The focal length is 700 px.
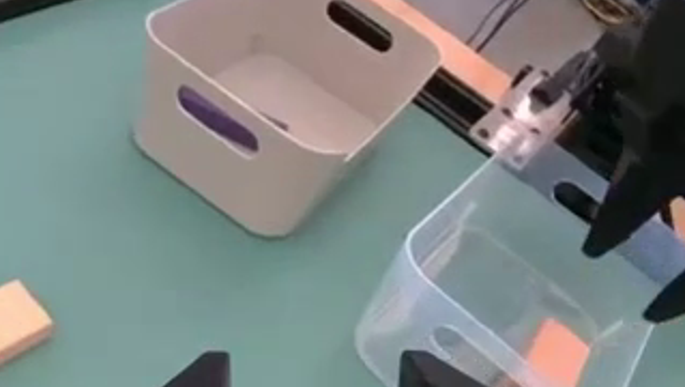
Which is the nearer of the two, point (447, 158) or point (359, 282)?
point (359, 282)

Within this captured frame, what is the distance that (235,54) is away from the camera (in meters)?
0.515

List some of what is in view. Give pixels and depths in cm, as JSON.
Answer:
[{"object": "white bin", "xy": [288, 84], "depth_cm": 53.8}]

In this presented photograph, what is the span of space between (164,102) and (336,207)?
0.135 meters

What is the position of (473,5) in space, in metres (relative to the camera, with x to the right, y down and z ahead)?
(0.510, -0.745, 2.984)

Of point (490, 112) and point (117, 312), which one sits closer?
point (117, 312)

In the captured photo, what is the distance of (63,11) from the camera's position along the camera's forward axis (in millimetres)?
491

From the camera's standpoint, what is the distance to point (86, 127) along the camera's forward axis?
42.0 centimetres

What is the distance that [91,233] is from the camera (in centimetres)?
36.5

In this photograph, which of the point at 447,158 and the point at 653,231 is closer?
the point at 653,231

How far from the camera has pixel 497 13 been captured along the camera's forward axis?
3029 mm

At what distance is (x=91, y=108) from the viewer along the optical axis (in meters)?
0.433

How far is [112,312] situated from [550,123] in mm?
427

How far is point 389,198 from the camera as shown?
494mm

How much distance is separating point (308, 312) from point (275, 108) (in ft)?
0.580

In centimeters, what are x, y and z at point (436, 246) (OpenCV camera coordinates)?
(6.1, 3.6, 47.4)

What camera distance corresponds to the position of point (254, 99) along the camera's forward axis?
50.6 cm

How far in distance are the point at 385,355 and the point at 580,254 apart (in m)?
0.193
